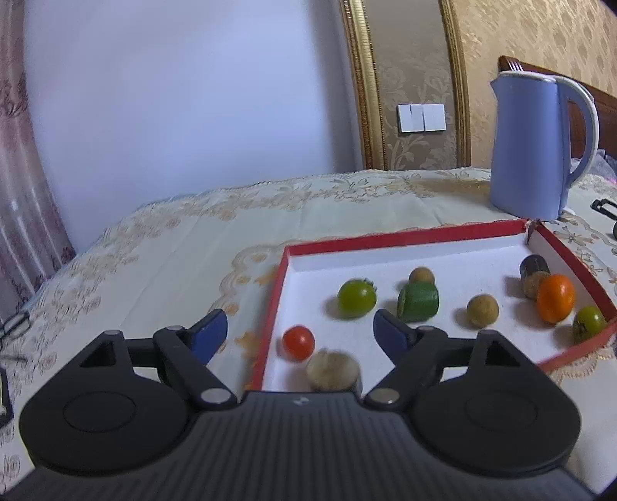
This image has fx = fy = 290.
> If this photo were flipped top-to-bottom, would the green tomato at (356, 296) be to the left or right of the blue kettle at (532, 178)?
left
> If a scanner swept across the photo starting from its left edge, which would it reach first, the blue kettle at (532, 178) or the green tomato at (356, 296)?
the green tomato
